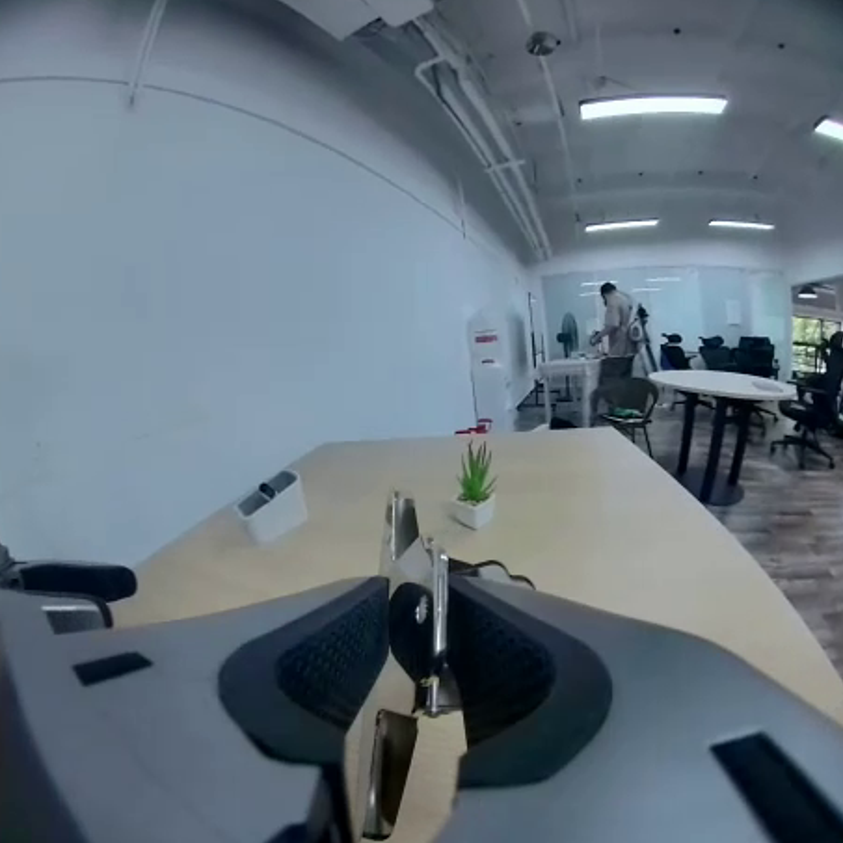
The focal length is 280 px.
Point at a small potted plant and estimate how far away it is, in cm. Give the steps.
Location: (475, 505)
Opposite edges: (469, 528), (485, 444)
Apparent size = √((485 − 469)² + (528 − 444)²) = 86 px
Physical size ≈ 13.6 cm
Depth = focal length × physical size / apparent size = 280 × 13.6 / 86 = 44.3 cm
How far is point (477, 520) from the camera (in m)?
0.418
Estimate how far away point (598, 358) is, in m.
2.780
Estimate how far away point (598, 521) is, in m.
0.381
